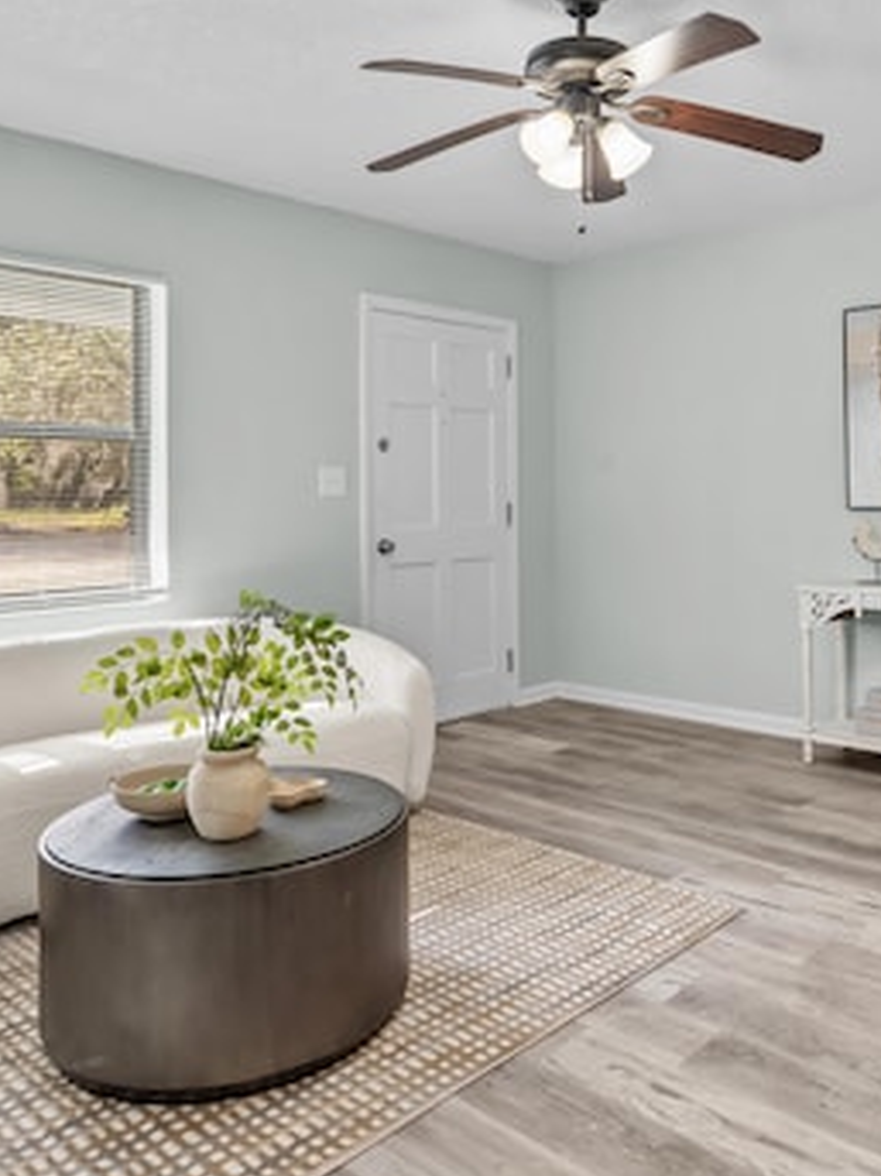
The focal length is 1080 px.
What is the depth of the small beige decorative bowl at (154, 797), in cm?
237.7
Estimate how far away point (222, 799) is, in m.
2.256
